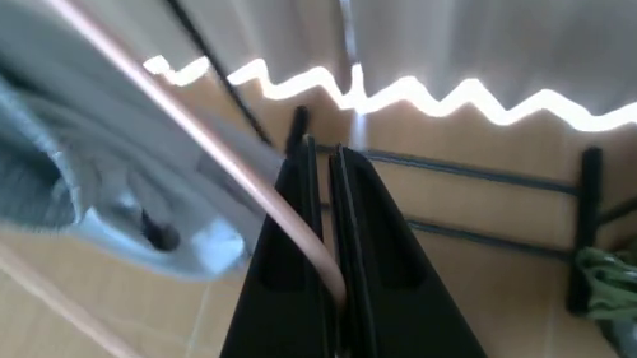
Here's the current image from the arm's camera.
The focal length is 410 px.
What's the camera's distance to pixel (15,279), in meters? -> 1.123
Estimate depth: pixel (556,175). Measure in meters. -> 1.010
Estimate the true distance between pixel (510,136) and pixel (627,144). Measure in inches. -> 9.8
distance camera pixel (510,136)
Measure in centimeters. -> 106.0
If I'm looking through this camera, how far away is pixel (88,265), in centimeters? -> 110.6
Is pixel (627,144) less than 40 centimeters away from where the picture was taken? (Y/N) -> N
